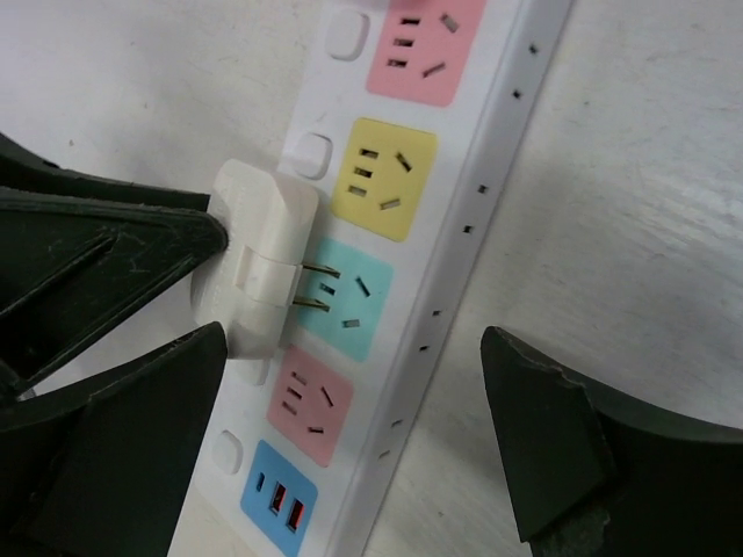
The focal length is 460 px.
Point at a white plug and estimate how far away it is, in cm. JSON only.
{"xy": [244, 290], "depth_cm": 15.2}
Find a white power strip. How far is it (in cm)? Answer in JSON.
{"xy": [409, 254], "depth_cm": 14.2}
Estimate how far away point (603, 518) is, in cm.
7.3
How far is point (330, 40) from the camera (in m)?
0.157
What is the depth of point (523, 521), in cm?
11.1
